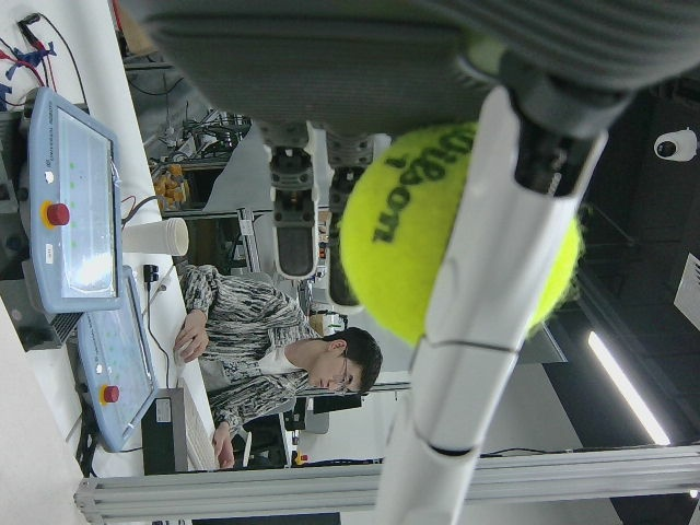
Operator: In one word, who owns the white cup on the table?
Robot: Unknown
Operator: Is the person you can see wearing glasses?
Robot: Yes, they are.
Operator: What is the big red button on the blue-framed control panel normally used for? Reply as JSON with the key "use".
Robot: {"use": "emergency stop"}
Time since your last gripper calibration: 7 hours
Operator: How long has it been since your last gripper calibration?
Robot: It has been 7 hours since my last gripper calibration.
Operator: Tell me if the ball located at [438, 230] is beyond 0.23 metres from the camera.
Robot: No
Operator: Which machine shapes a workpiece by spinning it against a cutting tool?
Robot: A lathe
